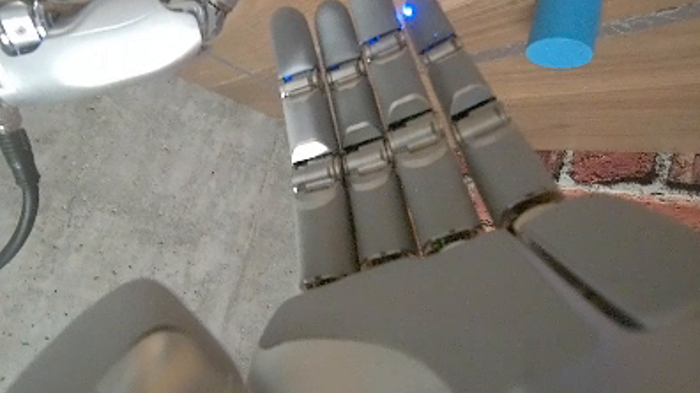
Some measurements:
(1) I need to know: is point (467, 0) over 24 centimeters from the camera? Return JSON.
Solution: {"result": true}
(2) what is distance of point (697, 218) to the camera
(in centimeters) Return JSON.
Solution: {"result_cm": 46.7}
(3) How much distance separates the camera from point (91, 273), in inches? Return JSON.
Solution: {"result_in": 30.0}
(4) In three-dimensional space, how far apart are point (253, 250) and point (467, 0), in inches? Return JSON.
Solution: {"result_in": 28.9}
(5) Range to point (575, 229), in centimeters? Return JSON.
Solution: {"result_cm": 7.1}
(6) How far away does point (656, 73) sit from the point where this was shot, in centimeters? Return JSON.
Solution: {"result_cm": 36.2}
